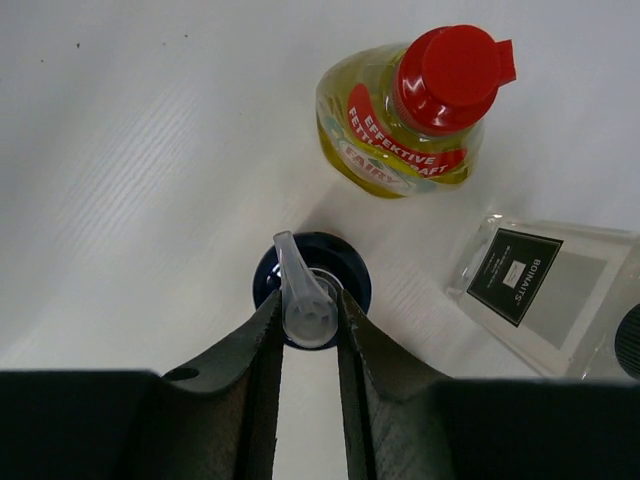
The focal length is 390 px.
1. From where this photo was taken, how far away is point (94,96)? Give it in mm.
approximately 296 mm
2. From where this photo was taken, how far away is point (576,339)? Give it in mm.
approximately 157 mm
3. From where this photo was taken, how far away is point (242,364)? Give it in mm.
approximately 81 mm
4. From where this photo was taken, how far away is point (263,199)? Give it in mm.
approximately 305 mm
